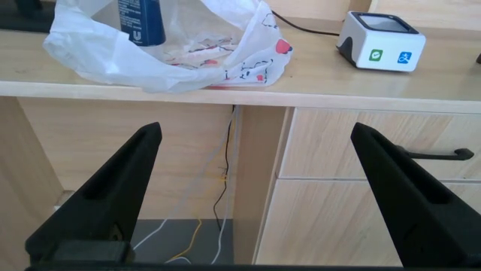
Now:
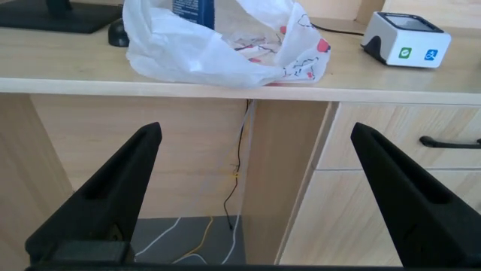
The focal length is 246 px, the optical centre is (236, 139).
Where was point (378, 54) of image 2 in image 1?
[350, 56]
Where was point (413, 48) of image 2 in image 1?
[385, 50]
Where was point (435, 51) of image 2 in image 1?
[409, 54]
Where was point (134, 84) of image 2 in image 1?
[70, 86]
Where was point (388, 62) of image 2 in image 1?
[358, 65]
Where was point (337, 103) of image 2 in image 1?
[293, 108]
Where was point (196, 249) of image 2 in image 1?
[184, 252]
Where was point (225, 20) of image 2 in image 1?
[195, 20]
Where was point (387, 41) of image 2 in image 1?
[357, 42]
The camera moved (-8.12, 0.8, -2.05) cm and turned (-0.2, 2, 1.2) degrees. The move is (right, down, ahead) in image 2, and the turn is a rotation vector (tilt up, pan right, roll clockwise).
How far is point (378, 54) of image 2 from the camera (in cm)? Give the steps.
Match in image 1: (350, 56)
Lens distortion: small
Corrected for the turn = (350, 56) rotated by (0.2, -2, -1.2) degrees = (338, 54)
Disparity in x = 338 - 378 = -40 px
Pixels from centre = 338 - 236 = 102 px
Depth = (focal length × move right - pixels from centre × move ahead) / disparity = (246 × (-8.12) - 102 × (-2.05)) / (-40) = (-1997.52 - (-209.1)) / (-40) = -1788.42 / (-40) = 44.7 cm
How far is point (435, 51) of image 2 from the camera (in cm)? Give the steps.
Match in image 1: (409, 54)
Lens distortion: small
Corrected for the turn = (409, 54) rotated by (0.2, -2, -1.2) degrees = (395, 52)
Disparity in x = 395 - 435 = -40 px
Pixels from centre = 395 - 236 = 159 px
Depth = (focal length × move right - pixels from centre × move ahead) / disparity = (246 × (-8.12) - 159 × (-2.05)) / (-40) = (-1997.52 - (-325.95)) / (-40) = -1671.57 / (-40) = 41.8 cm
